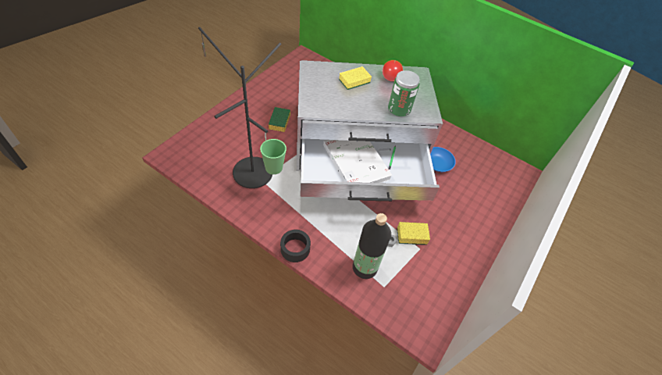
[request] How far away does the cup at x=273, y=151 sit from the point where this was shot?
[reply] Looks like 1.45 metres.
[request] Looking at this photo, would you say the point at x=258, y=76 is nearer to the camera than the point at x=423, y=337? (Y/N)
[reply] N.
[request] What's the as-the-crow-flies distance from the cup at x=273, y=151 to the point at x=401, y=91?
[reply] I'd say 0.47 metres.
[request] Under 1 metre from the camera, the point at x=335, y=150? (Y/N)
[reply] N.
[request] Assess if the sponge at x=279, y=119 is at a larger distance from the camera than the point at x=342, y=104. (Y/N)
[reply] Y.
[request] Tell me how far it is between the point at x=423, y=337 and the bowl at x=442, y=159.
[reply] Around 0.76 metres, point to point.
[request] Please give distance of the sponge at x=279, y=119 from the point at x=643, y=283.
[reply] Just about 2.07 metres.
